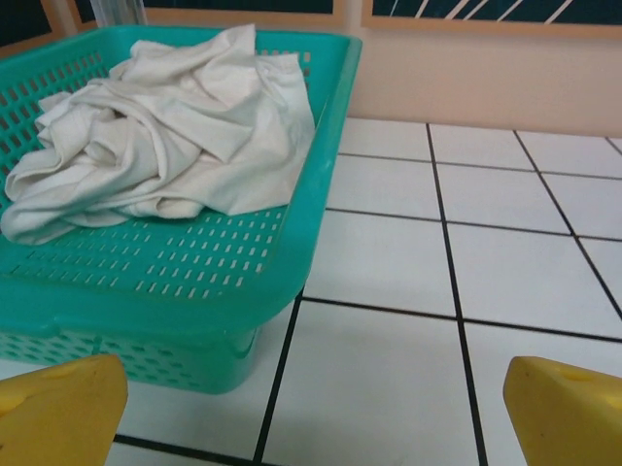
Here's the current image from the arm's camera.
State the distance between the gripper fingertips and the crumpled white cloth at pixel [165, 136]. (Unit: centimetres) Just the number. Answer "skip" if you can't see it.

22.0

